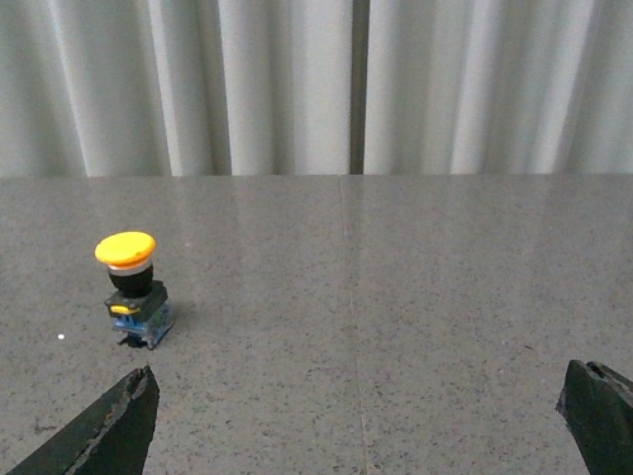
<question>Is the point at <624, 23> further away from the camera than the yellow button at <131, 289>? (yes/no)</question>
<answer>Yes</answer>
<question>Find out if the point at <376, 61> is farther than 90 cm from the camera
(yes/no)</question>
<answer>No</answer>
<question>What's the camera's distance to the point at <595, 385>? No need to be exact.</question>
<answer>9 cm</answer>
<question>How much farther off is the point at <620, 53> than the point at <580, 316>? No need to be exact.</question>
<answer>25 cm</answer>
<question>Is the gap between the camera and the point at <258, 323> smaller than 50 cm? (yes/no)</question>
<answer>Yes</answer>
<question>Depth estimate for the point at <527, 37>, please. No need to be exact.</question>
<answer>63 cm</answer>
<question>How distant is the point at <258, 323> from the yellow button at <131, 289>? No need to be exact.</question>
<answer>10 cm</answer>
